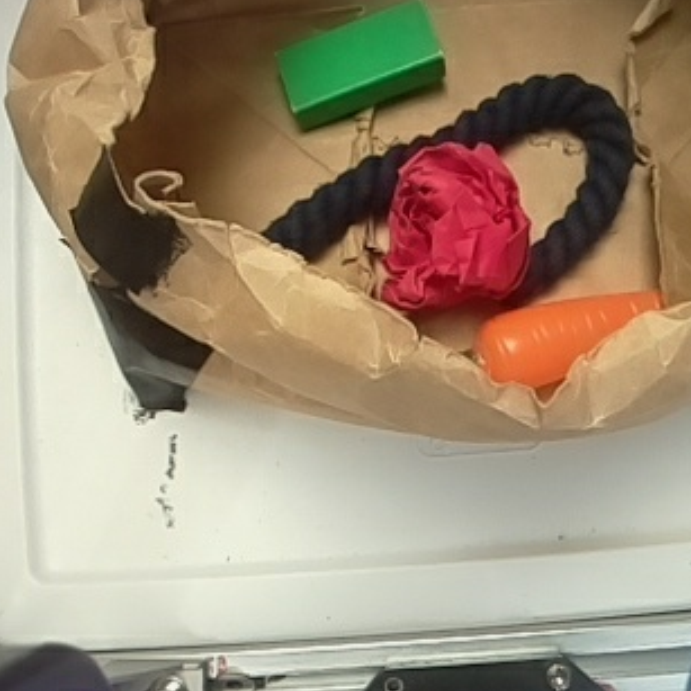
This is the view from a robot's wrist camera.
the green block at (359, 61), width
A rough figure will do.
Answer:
3 centimetres
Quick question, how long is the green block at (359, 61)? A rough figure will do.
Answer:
6 centimetres
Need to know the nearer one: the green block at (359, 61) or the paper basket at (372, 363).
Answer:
the paper basket
